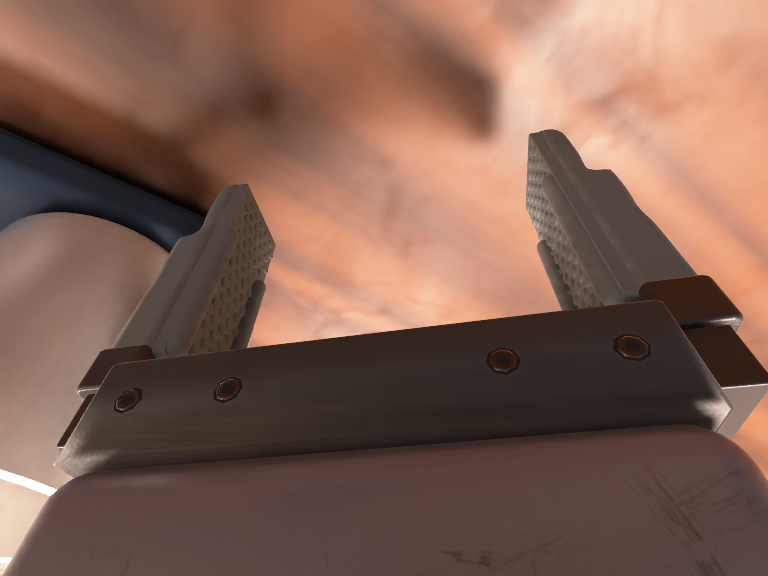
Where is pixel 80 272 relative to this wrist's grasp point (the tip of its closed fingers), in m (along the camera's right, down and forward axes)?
(-0.103, 0.028, -0.010)

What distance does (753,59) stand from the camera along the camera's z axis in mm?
151

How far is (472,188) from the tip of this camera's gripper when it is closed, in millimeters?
54

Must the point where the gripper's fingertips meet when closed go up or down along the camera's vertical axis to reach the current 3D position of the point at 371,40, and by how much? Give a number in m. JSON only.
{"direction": "up", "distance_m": 0.054}

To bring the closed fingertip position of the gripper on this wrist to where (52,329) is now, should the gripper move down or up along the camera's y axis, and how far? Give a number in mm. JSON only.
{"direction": "down", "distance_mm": 46}

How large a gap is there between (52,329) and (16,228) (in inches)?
2.18

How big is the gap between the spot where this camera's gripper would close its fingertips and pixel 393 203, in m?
0.043

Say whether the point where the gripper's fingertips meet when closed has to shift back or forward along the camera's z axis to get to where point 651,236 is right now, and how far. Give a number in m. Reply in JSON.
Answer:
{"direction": "back", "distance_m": 0.062}

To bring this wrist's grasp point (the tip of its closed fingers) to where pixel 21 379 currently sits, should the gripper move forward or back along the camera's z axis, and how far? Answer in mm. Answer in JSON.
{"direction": "back", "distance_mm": 38}

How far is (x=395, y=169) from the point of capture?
181 millimetres

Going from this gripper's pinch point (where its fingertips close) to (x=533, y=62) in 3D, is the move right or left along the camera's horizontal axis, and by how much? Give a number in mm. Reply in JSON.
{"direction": "right", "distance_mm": 52}

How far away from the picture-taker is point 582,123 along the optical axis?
16.7 centimetres

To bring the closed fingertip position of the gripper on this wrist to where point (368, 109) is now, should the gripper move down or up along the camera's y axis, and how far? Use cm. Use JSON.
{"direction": "up", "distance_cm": 3.6}

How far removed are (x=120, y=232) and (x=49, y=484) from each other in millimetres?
90

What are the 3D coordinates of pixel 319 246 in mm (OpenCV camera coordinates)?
(-32, -21, 210)

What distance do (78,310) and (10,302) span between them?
0.054 ft

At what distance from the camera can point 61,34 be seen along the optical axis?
0.148 meters

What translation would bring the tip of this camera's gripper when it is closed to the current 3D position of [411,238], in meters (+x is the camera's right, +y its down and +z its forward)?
(0.012, 0.009, 0.056)

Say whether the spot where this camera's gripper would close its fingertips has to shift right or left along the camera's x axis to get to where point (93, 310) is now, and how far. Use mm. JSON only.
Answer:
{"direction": "left", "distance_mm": 95}

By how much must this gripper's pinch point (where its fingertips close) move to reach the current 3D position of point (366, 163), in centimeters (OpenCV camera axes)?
(-0.9, -2.0, 3.0)
